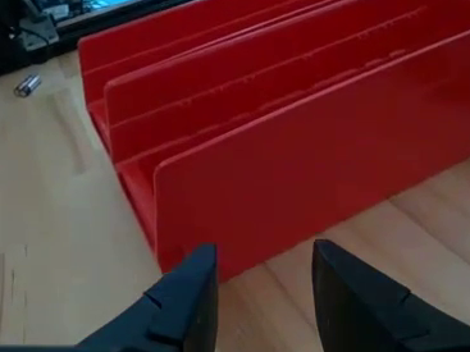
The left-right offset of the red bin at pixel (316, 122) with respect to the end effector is thirty-eight millimetres right.
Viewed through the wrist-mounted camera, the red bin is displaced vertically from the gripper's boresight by fifteen millimetres up.
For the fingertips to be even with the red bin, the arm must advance one hundred four millimetres.
